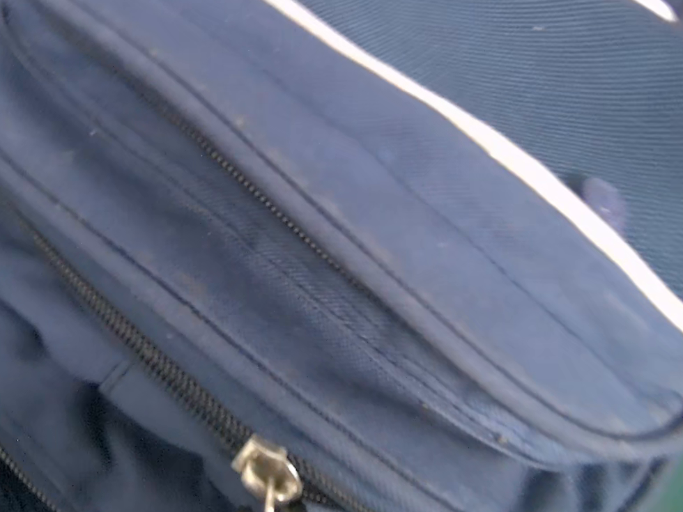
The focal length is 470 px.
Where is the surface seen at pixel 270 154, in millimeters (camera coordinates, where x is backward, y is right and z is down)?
(-91, -15, -18)

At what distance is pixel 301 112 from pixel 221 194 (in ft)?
0.074

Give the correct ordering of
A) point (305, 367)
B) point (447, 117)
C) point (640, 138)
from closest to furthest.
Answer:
point (305, 367) → point (447, 117) → point (640, 138)

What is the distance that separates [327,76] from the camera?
10.4cm

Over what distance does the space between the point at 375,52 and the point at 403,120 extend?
0.123ft

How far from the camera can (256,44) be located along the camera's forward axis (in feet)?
0.331

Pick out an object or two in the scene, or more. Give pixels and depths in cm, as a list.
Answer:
- student bag [323, 159]: 9.5 cm

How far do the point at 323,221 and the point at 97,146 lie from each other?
0.052 m

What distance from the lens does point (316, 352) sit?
3.57 inches

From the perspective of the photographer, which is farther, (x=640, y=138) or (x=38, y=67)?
(x=640, y=138)

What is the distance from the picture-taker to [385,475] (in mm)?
89

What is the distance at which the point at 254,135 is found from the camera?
91mm

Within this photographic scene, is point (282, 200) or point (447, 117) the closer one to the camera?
point (282, 200)

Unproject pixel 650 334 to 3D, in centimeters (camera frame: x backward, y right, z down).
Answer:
(-11.4, 6.5, 1.6)

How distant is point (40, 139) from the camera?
0.095 meters

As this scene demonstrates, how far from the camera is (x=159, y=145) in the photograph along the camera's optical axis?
9.6cm

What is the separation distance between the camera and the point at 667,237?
13.4 centimetres
